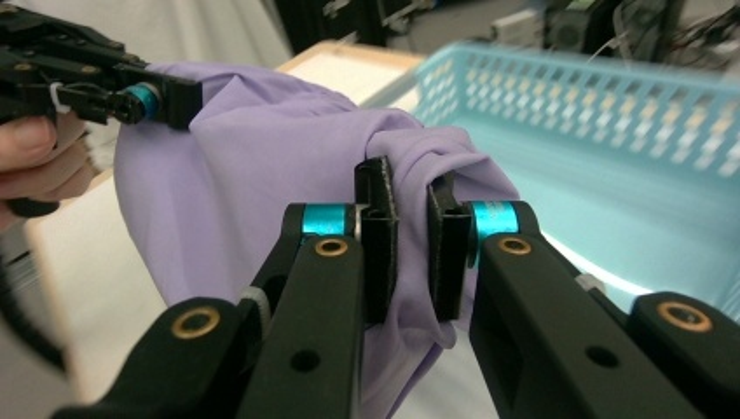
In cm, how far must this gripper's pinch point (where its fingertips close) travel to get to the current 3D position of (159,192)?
13.1

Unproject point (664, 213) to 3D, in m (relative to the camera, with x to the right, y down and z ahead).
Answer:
(0.222, 0.004, 0.284)

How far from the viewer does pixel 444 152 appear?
0.350 feet

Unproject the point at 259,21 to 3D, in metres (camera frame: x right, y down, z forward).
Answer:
(-0.449, -0.763, 1.539)

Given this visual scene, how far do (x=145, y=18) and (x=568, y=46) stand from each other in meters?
1.48

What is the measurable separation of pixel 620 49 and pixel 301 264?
5.623 ft

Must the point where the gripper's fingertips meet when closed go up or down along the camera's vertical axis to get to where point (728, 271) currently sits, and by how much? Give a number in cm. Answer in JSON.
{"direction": "down", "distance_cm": 3.4}

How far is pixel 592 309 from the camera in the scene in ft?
0.19

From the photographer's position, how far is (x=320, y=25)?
1731 millimetres

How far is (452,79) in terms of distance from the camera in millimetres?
399

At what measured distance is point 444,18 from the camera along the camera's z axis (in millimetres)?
2327

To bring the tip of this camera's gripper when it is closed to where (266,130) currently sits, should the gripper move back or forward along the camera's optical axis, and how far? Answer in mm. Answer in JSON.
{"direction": "forward", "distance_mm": 30}

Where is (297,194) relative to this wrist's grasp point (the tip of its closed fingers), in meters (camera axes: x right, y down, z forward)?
(-0.033, -0.011, 0.017)

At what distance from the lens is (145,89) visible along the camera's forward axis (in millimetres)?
174

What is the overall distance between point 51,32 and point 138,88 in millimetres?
71

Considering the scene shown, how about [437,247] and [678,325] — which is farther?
[437,247]

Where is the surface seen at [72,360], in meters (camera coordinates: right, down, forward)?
(-0.253, 0.129, 0.320)

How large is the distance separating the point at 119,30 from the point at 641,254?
4.969 feet

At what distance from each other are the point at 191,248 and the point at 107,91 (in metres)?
0.08

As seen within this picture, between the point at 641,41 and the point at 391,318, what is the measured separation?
1.72 m

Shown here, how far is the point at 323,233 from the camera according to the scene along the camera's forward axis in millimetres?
87

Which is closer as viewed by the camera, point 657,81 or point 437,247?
point 437,247

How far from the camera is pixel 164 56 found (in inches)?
53.32

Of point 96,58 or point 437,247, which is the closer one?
point 437,247

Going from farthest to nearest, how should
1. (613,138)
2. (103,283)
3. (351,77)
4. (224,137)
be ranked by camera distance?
(351,77) → (103,283) → (613,138) → (224,137)

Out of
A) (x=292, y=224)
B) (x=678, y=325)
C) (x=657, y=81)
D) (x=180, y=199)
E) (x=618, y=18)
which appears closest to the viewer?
(x=678, y=325)

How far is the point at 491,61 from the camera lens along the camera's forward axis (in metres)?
0.36
